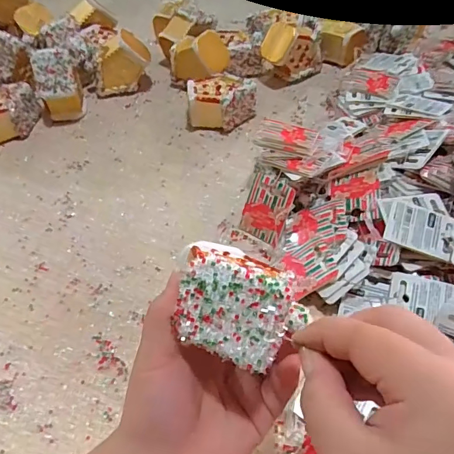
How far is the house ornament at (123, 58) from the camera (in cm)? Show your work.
Edge pixels: (123, 28), (123, 94)
Physical span ≈ 8.7 cm
Apparent span = 94 − 28 = 66 px
Focal length ≈ 430 px
Distance from the camera = focal length × physical span ÷ apparent span = 430 × 8.7 ÷ 66 = 56.7 cm
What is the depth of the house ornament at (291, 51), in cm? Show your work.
Edge pixels: (260, 51), (321, 51)
Physical span ≈ 8.1 cm
Apparent span = 321 − 260 = 61 px
Distance from the camera = focal length × physical span ÷ apparent span = 430 × 8.1 ÷ 61 = 57.1 cm
